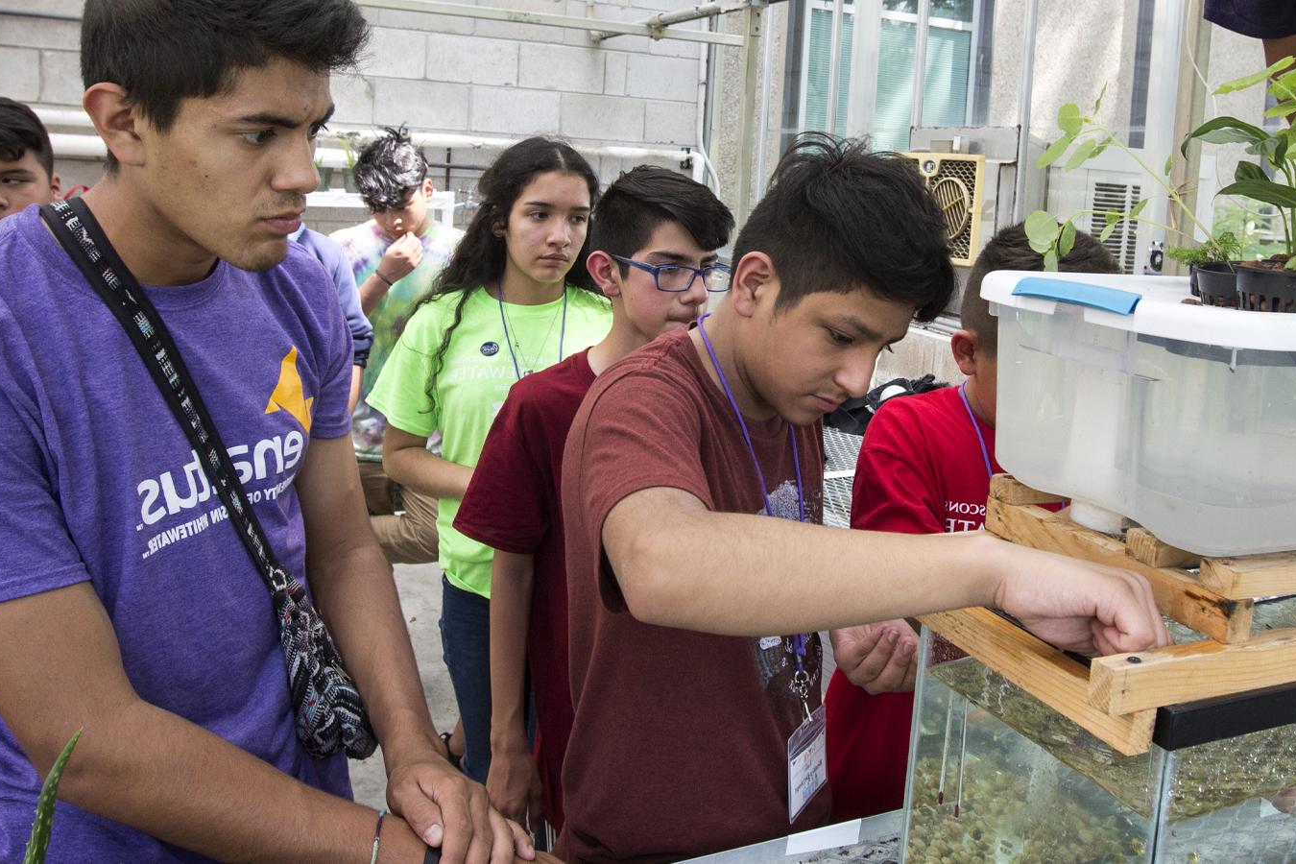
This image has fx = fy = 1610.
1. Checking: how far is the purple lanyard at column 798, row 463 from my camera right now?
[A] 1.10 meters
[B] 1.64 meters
B
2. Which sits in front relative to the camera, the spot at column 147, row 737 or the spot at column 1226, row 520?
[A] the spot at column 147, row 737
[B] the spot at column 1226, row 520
B
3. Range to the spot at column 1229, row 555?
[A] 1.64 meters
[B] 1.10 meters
B
